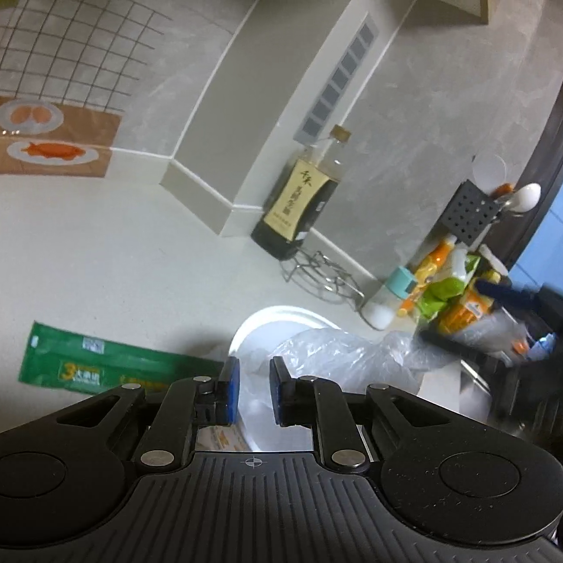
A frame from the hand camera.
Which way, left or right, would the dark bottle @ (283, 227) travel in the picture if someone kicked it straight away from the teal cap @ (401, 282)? Left.
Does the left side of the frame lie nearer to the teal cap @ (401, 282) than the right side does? No.
